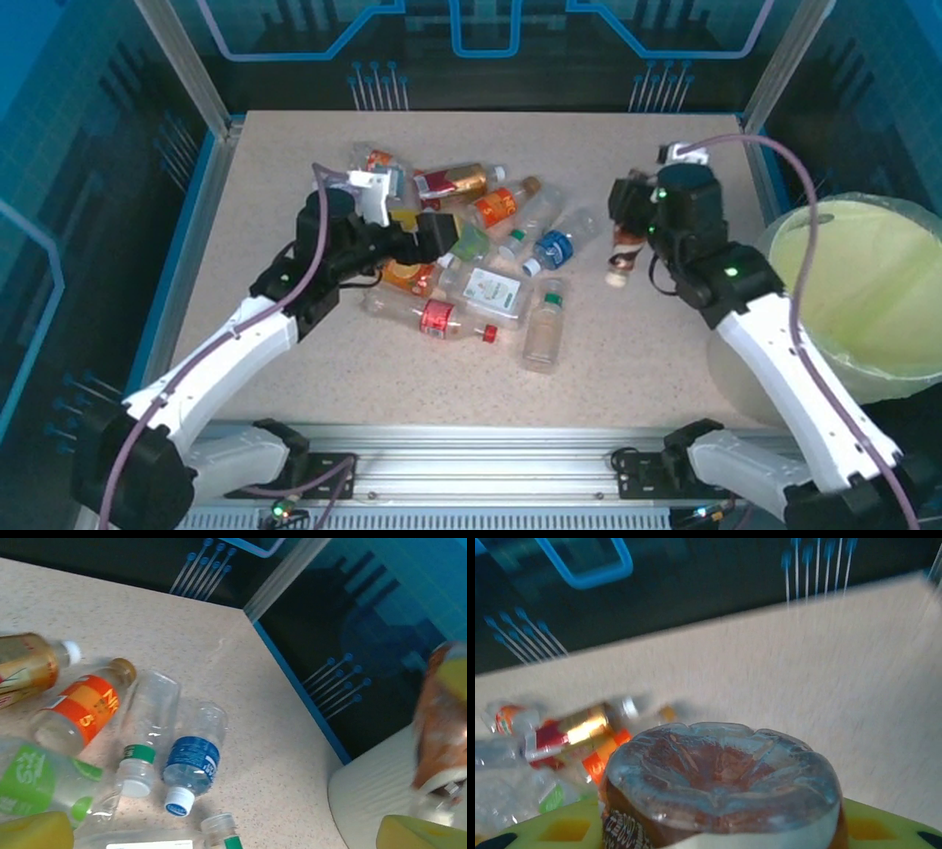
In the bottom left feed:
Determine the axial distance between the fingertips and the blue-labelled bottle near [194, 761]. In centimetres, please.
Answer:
About 23 centimetres.
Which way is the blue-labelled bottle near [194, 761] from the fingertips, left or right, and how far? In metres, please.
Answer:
Should be 0.03 metres left.
